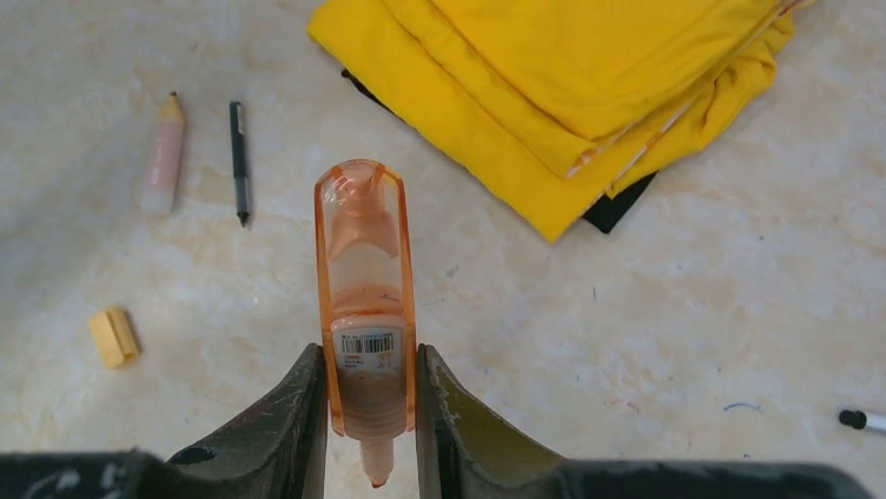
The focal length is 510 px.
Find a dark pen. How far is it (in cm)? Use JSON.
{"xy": [242, 188], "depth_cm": 37.1}
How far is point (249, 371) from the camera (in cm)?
33.9
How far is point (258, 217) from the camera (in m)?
0.37
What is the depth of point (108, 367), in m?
0.34
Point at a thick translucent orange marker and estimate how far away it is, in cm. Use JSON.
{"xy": [359, 205], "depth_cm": 11.0}
